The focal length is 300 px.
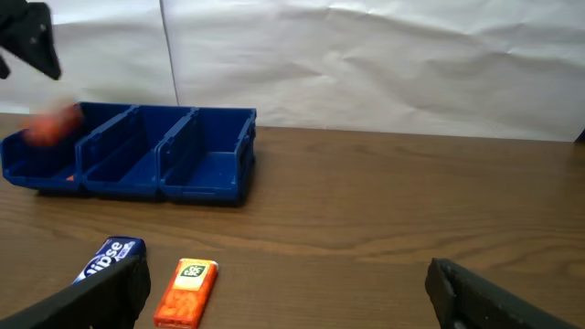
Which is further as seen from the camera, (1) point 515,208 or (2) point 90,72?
(2) point 90,72

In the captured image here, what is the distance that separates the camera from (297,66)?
1.792 ft

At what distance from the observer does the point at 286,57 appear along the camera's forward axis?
0.540 m

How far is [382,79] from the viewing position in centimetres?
54.8

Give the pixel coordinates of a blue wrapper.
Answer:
[108,259]

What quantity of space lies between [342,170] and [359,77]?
0.190 metres

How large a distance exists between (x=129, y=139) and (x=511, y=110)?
2.212 feet

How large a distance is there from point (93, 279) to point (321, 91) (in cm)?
53.3

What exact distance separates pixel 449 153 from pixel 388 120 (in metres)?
0.126

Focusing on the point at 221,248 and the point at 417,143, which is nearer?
the point at 221,248

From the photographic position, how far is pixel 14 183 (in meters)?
0.375

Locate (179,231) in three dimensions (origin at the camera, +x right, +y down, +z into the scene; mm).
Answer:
(-130, 75, 349)

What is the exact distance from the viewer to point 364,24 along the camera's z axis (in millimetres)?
505

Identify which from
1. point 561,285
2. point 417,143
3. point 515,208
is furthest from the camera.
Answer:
point 417,143

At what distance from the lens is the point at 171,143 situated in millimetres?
376

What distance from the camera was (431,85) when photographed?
0.547 m

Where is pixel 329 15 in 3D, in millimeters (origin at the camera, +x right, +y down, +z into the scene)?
(65, -256, 501)

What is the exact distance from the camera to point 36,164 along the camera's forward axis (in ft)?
1.314
